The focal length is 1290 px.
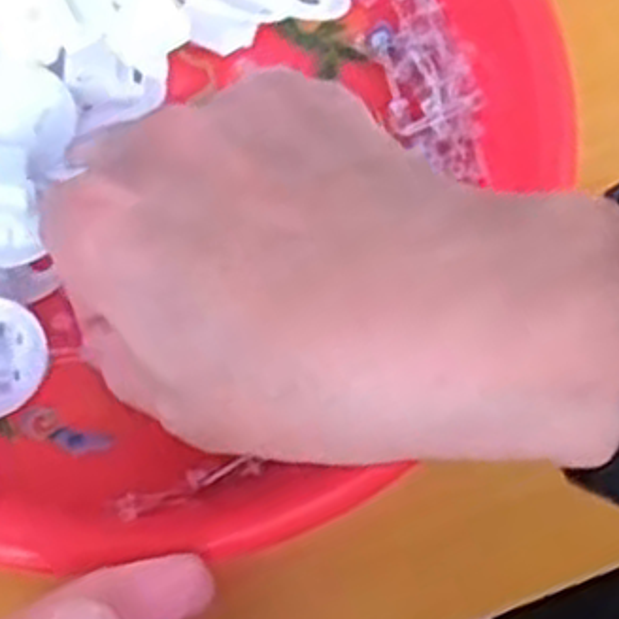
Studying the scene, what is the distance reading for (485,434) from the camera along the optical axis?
0.235 m

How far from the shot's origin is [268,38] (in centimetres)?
36.8

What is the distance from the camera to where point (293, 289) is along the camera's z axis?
242mm

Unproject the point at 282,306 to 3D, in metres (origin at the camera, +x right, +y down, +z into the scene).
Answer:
(-0.005, 0.000, 0.242)

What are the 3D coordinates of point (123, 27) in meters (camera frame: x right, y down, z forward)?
(-0.050, -0.075, 0.347)

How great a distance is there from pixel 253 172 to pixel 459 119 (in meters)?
0.122

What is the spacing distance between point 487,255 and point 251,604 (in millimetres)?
127

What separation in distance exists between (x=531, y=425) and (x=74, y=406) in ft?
0.463

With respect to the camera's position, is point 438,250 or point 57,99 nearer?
point 438,250

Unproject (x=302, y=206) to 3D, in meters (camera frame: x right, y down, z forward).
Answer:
(-0.002, -0.019, 0.251)

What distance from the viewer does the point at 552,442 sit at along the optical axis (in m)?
0.234

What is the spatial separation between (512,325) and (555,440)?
22 mm

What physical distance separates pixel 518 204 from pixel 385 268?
0.028 metres

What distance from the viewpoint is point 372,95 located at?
0.371 metres

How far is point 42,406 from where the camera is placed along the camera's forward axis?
331mm

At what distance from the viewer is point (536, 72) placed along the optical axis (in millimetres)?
357

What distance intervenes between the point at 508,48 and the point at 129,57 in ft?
0.335

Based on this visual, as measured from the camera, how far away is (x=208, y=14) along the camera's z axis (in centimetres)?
35.8

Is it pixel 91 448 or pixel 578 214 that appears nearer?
pixel 578 214

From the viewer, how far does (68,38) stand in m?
0.345
